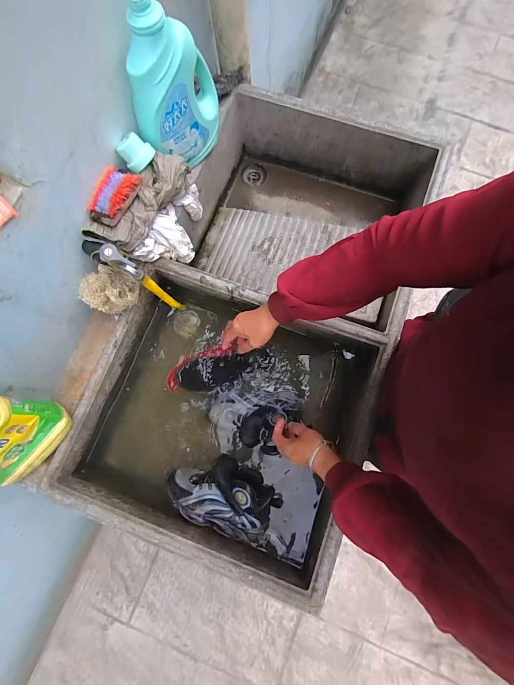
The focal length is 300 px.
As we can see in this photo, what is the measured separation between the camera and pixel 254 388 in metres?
0.642

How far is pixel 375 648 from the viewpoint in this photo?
1065 millimetres

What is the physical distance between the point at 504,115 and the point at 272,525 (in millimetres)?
2115

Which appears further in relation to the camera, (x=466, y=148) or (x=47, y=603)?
(x=466, y=148)

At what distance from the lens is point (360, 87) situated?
1550 mm

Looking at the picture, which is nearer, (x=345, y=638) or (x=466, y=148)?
(x=345, y=638)

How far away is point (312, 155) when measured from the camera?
2.564 feet

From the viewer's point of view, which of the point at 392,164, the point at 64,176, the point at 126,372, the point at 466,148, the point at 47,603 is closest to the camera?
the point at 64,176

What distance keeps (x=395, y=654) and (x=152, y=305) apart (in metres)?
1.445

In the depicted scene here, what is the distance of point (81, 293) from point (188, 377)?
0.850 feet

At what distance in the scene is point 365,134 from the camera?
0.684 meters

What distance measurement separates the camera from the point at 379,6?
1.648 m

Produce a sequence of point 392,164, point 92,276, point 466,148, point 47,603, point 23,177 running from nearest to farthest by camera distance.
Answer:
point 23,177, point 92,276, point 392,164, point 47,603, point 466,148

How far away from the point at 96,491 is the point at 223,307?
1.428 feet

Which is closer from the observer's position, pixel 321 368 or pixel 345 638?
pixel 321 368

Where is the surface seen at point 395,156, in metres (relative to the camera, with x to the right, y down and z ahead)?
(0.328, -0.441, 0.711)

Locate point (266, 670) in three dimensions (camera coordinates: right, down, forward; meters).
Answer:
(0.035, 1.162, 1.061)

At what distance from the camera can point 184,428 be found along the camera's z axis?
0.690 m

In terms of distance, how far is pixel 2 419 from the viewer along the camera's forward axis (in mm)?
415

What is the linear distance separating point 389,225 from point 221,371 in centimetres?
42.3

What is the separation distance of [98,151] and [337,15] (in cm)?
187.1

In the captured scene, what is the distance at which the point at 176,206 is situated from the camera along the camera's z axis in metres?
0.644

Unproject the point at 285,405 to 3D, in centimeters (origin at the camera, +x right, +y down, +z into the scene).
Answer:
(6.1, 13.4, 64.0)
